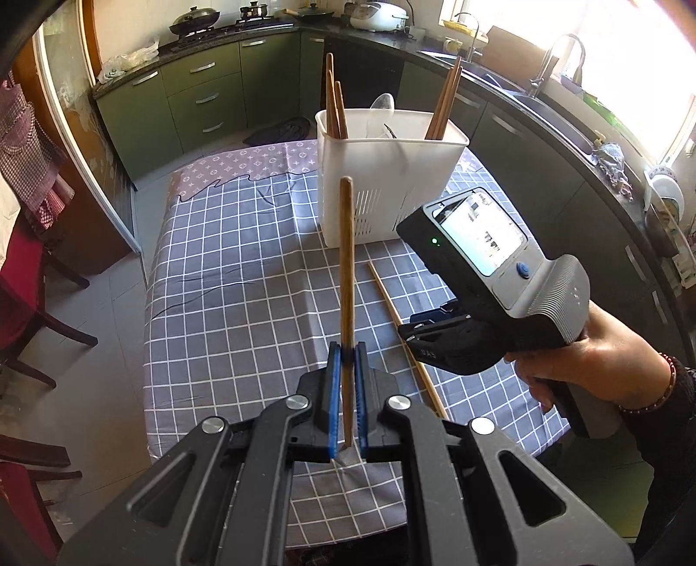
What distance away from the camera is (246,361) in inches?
10.06

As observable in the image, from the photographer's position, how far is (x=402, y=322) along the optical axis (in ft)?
0.943

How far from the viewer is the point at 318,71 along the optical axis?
1.216m

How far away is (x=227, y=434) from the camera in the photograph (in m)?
0.063

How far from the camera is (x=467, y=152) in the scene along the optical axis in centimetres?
49.3

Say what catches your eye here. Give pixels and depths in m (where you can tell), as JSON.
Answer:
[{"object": "chopstick", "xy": [347, 279]}, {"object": "white caddy", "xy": [387, 192], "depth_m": 0.258}, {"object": "cloth", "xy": [226, 296], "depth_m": 0.288}]

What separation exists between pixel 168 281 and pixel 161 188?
1525 millimetres

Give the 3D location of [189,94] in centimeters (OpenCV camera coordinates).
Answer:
(-90.4, -110.3, 105.1)

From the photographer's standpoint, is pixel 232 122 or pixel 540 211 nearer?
pixel 540 211

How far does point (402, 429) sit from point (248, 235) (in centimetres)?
31.7

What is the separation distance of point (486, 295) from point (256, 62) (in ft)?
5.858

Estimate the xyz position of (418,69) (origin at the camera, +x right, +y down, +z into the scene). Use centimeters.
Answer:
(28.2, -83.7, 76.3)

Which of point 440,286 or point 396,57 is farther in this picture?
point 396,57

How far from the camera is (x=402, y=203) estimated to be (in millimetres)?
280

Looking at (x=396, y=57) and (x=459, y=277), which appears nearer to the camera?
(x=459, y=277)

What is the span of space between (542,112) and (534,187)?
18.69 inches

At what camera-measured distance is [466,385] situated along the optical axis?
262 millimetres

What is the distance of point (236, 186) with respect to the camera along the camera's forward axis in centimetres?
37.4
